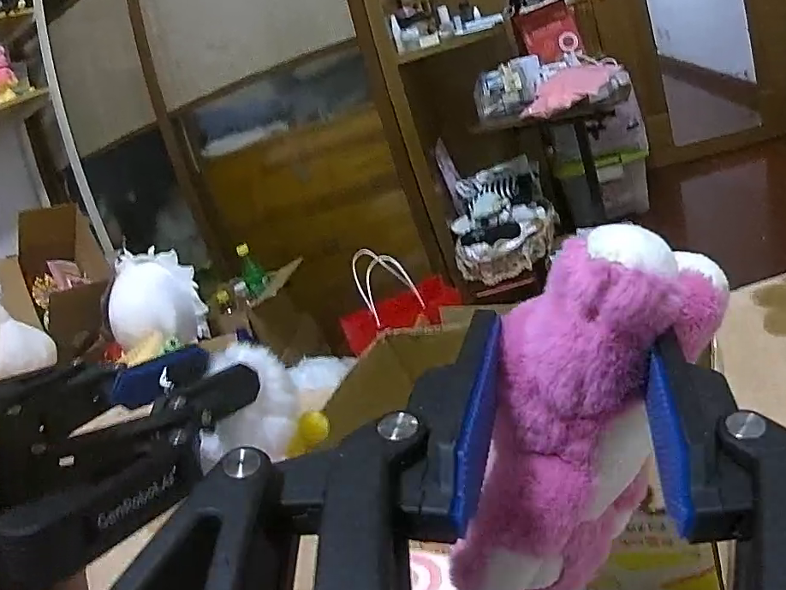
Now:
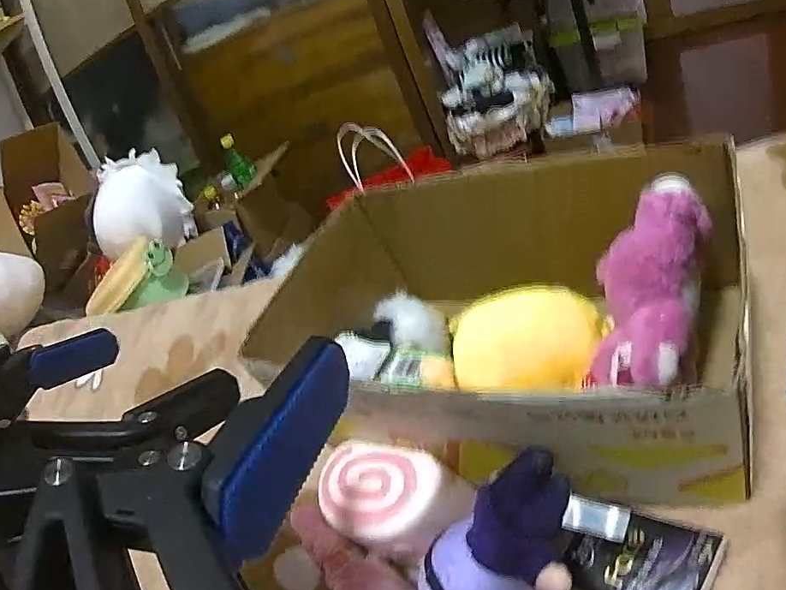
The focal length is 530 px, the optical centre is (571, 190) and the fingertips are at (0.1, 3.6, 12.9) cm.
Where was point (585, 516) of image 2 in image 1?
out of view
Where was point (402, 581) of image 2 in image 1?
out of view
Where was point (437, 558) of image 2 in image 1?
out of view
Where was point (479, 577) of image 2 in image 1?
out of view
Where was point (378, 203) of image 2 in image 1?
[406, 342]
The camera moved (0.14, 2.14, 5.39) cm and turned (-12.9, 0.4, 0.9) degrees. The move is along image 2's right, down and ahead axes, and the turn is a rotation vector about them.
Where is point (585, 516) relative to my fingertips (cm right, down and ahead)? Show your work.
Same point in image 1: out of view, so can't triangulate
Estimated depth ~ 16.0 cm
Right of the camera ~ 0.5 cm
Down from the camera ~ 11.4 cm
From the fingertips = (right, down, depth) - fingertips = (0.5, 11.4, 16.0) - (0.1, 3.6, 12.9) = (0.4, 7.8, 3.1) cm
Would closing now pinch that exact spot? no
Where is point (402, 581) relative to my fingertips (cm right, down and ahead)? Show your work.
Same point in image 1: out of view, so can't triangulate
Estimated depth ~ 19.2 cm
Right of the camera ~ -8.1 cm
Down from the camera ~ 18.6 cm
From the fingertips = (right, down, depth) - fingertips = (-8.1, 18.6, 19.2) - (0.1, 3.6, 12.9) = (-8.2, 15.0, 6.3) cm
Would closing now pinch that exact spot? no
